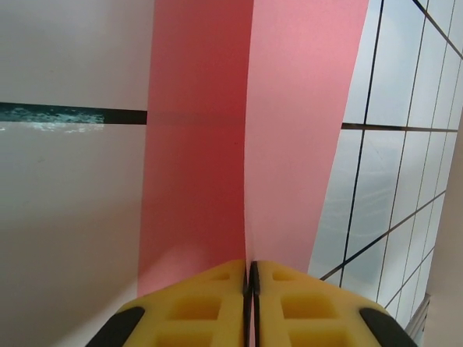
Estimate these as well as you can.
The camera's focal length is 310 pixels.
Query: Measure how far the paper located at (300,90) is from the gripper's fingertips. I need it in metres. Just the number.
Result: 0.087
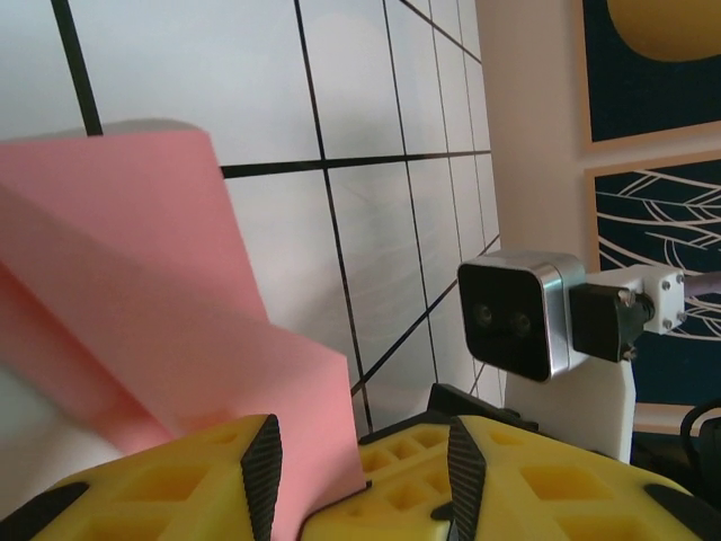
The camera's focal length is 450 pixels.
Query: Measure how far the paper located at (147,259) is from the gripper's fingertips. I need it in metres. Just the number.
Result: 0.067
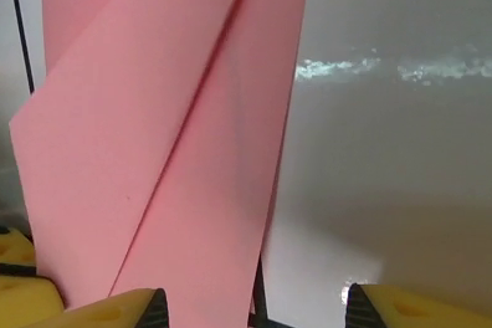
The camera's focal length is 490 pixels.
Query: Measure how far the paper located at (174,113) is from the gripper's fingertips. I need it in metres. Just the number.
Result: 0.051
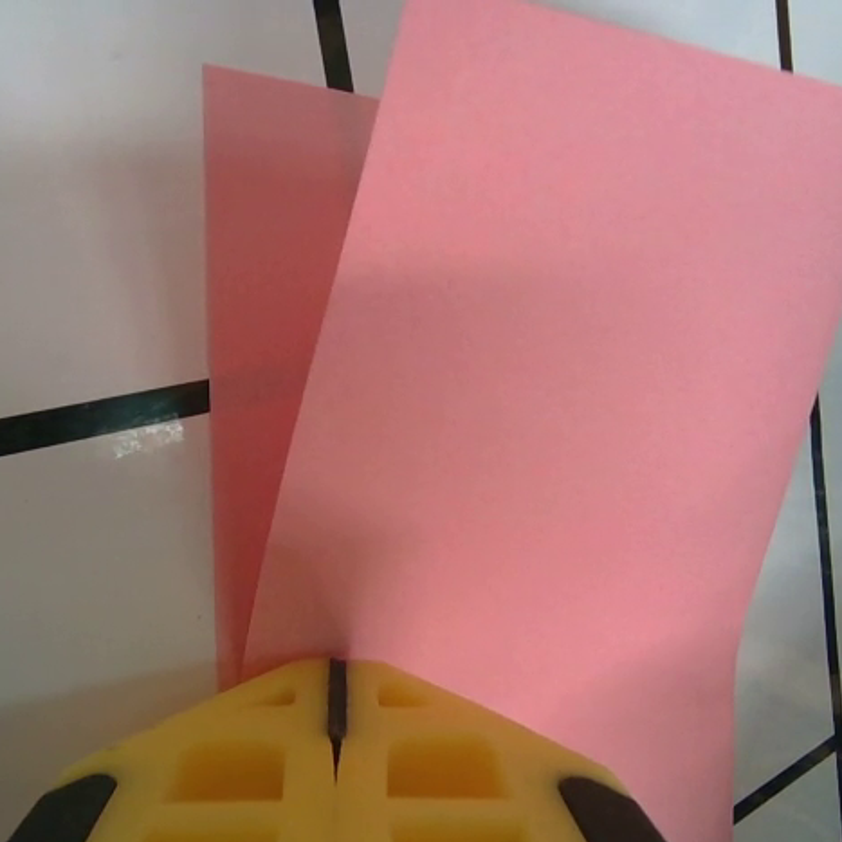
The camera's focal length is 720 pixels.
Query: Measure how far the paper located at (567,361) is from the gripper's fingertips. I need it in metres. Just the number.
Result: 0.055
